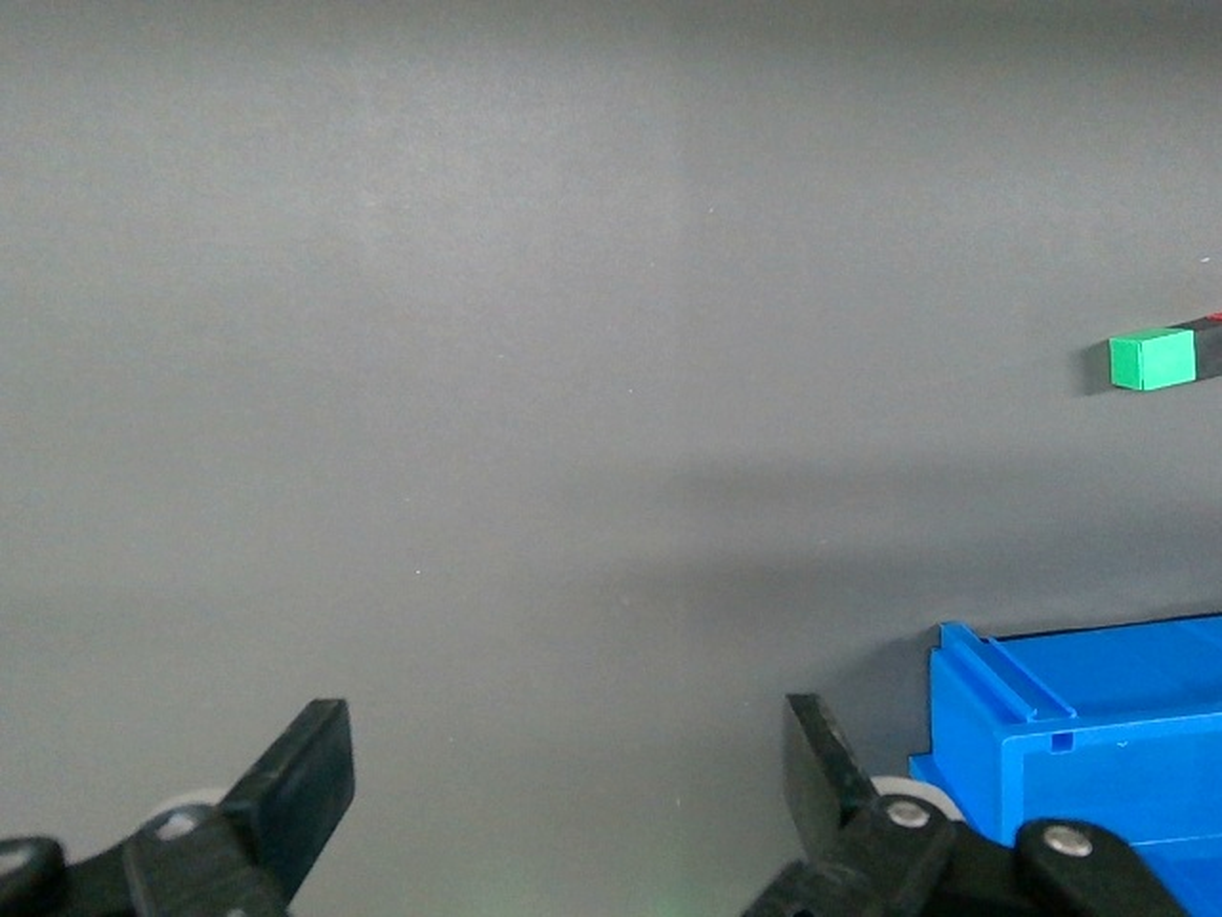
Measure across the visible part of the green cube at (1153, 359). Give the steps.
Real span ≈ 4.3 cm
Edge pixels: (1151, 329), (1155, 388)
Span in the image = √((1155 − 1151)² + (388 − 329)²) = 59 px
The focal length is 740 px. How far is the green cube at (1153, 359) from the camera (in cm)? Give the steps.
Distance = focal length × real span ÷ span in the image = 740 × 4.3 ÷ 59 = 53.9 cm
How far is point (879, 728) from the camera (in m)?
0.596
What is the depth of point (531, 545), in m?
0.564
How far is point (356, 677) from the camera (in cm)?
58.4
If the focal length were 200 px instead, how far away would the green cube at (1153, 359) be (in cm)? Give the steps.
Distance = focal length × real span ÷ span in the image = 200 × 4.3 ÷ 59 = 14.6 cm
